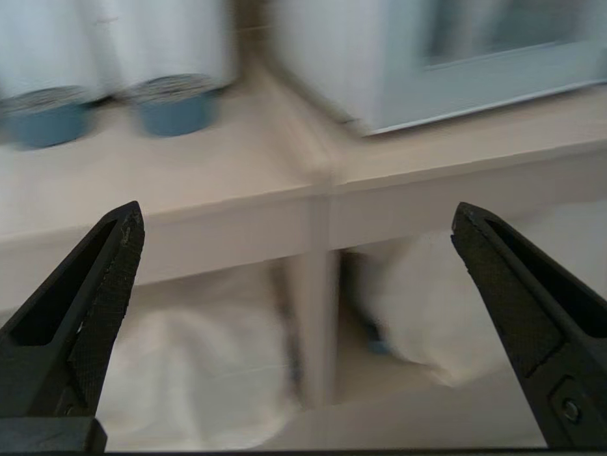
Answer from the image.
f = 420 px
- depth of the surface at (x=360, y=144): 21.6 in
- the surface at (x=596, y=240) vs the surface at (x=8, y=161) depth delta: 10.8 in
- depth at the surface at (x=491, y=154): 20.7 in
